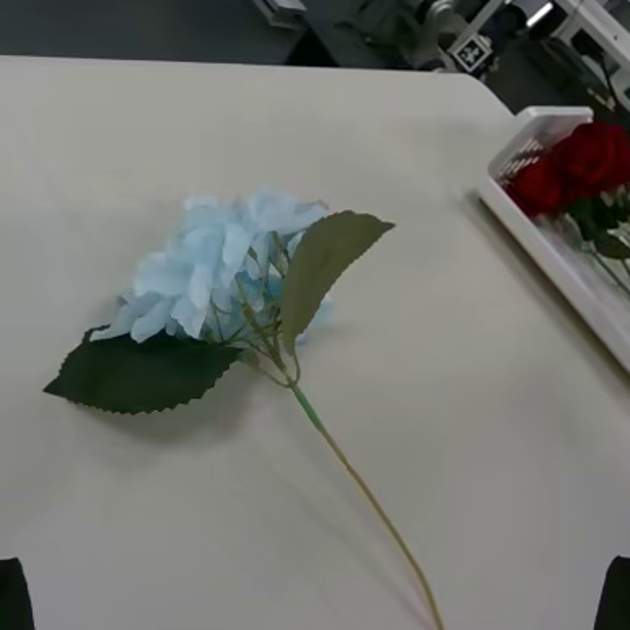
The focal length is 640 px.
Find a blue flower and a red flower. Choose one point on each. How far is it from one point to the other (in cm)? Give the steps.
Blue flower: at (205, 274), depth ≈ 32.9 cm
Red flower: at (596, 158), depth ≈ 77.7 cm
Gap in the image plane ≈ 42.0 cm
Depth gap = 77.7 − 32.9 = 44.8 cm
Distance = √(gap in the image plane² + depth gap²) = √(42.0² + 44.8²) = 61.4 cm
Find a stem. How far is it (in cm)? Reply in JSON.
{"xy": [305, 404], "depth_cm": 41.5}
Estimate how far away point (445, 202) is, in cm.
73.7
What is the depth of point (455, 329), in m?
0.582
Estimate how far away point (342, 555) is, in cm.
36.6
